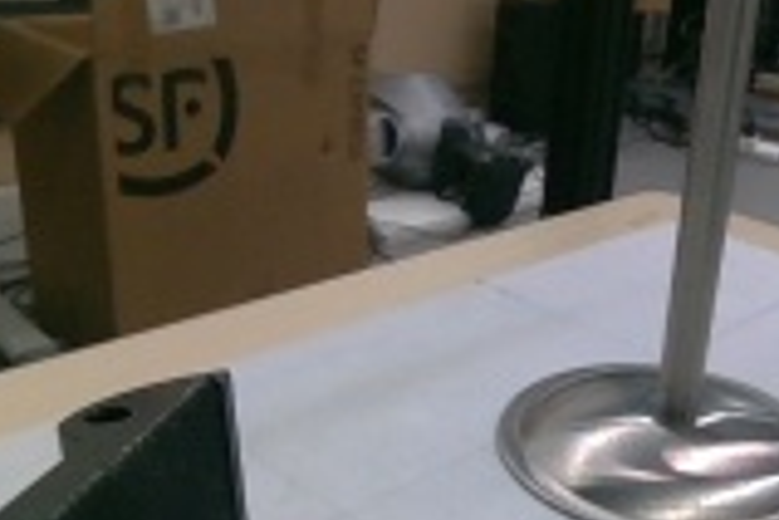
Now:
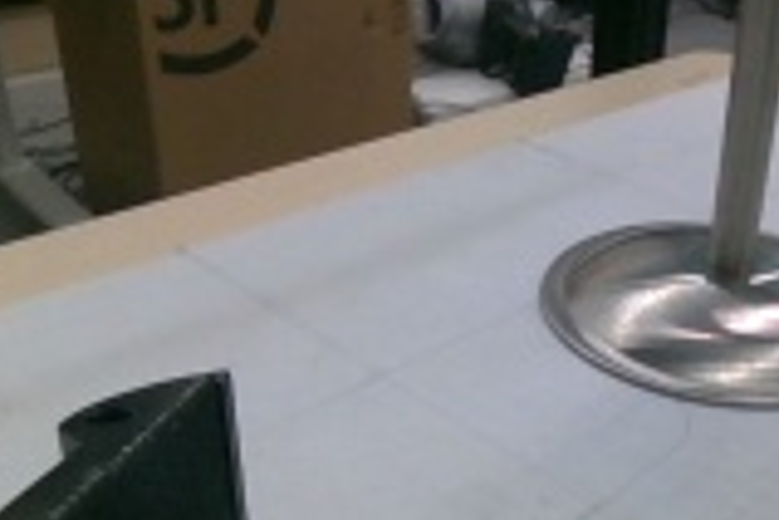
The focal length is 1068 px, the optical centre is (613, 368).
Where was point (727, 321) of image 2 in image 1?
[674, 461]
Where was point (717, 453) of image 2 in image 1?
out of view
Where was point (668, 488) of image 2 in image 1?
out of view
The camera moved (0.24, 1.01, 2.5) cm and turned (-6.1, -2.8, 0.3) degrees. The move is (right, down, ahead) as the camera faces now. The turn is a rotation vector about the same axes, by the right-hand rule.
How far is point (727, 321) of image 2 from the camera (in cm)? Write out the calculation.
In image 1: (674, 461)
Lens distortion: small
Corrected for the turn = (674, 461) rotated by (6.1, 2.8, -0.3) degrees = (726, 347)
Shift in y = 347 - 321 = 26 px
Pixels from centre = 347 - 368 = -21 px
Depth = (focal length * move down - pixels from centre * move ahead) / shift = (1068 * 1.01 - (-21) * 2.5) / 26 = (1078.68 - (-52.5)) / 26 = 1131.18 / 26 = 43.5 cm
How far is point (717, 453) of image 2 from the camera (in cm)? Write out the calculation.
In image 1: out of view, so can't triangulate
Estimated depth ≈ 36.3 cm
